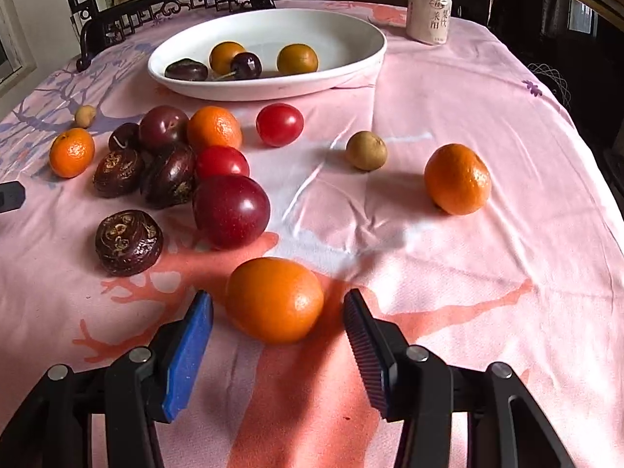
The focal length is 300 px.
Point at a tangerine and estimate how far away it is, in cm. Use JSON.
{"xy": [71, 153], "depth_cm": 19.8}
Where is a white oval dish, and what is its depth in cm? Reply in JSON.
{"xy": [348, 45], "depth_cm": 30.2}
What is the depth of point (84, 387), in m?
0.06
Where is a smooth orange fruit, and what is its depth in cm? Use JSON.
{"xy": [274, 299], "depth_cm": 10.7}
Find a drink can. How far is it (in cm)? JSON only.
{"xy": [429, 3], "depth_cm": 29.0}
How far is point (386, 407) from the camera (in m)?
0.07
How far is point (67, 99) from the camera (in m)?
0.34
